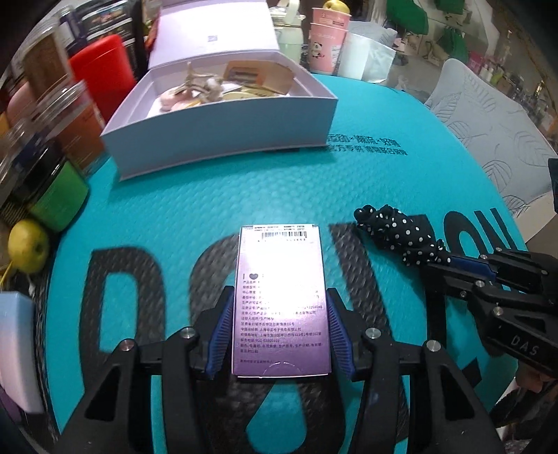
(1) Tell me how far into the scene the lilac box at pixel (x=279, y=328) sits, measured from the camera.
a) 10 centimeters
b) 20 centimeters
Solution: a) 10 centimeters
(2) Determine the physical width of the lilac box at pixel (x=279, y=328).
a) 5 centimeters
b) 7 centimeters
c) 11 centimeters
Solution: a) 5 centimeters
